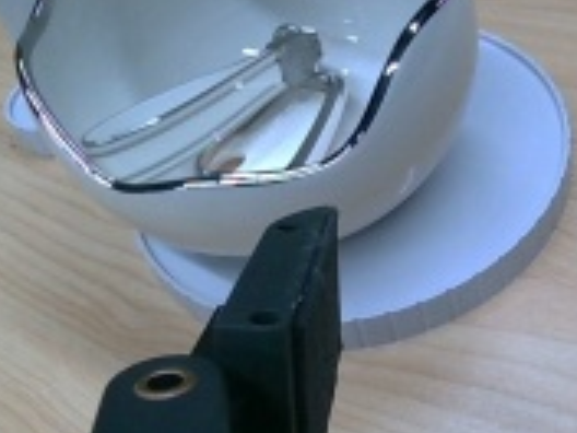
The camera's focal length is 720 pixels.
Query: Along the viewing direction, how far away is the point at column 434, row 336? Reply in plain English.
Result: In camera coordinates, the point at column 434, row 336 has a depth of 221 millimetres.
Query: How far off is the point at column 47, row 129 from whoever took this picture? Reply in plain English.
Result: The estimated depth of the point at column 47, row 129 from the camera is 210 millimetres.
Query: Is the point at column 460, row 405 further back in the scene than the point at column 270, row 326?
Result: yep
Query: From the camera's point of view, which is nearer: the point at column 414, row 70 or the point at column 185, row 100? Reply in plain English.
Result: Of the point at column 414, row 70 and the point at column 185, row 100, the lower depth value goes to the point at column 414, row 70.
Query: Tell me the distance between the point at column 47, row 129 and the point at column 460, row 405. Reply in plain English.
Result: From the point at column 47, row 129 to the point at column 460, row 405 it is 140 millimetres.
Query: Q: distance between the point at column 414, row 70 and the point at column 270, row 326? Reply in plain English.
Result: Taking depth into account, the point at column 414, row 70 and the point at column 270, row 326 are 122 millimetres apart.
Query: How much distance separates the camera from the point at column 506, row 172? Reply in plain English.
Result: Along the camera's viewing axis, the point at column 506, row 172 is 242 millimetres out.
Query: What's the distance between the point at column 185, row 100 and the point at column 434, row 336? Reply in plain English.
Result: Straight-line distance, the point at column 185, row 100 to the point at column 434, row 336: 110 millimetres.
